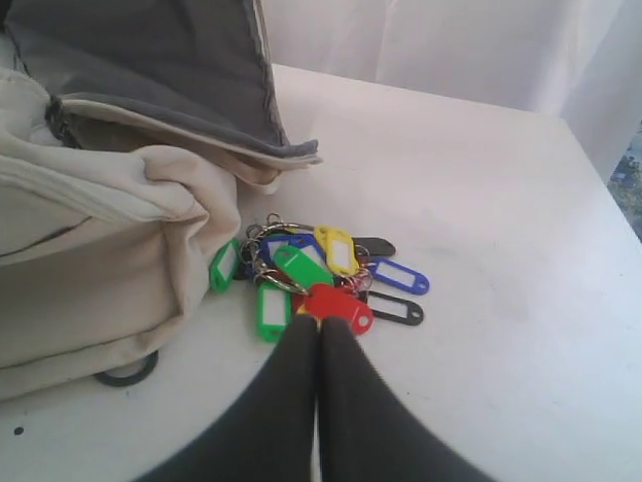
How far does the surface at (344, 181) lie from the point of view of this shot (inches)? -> 19.0 inches
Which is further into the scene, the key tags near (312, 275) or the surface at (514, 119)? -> The surface at (514, 119)
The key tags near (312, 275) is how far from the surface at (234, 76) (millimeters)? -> 232 millimeters
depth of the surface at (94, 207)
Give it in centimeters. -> 21.1 centimeters
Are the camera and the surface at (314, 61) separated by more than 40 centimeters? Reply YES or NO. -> YES
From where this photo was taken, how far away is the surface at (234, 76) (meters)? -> 0.471 meters
